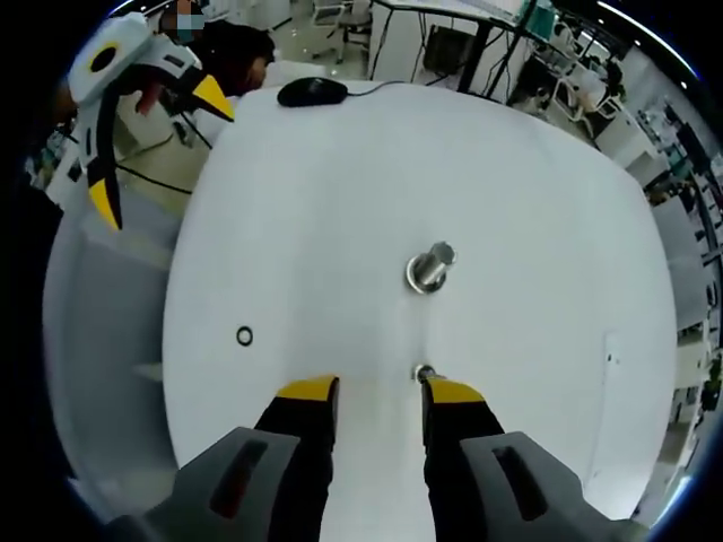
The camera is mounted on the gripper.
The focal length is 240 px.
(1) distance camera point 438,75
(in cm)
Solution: 142.0 centimetres.
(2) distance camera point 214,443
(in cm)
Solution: 15.9 centimetres.
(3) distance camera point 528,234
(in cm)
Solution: 24.2 centimetres.
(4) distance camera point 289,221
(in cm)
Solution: 22.8 centimetres.
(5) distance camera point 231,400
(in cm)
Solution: 17.5 centimetres.
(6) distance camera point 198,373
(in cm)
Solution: 17.9 centimetres.
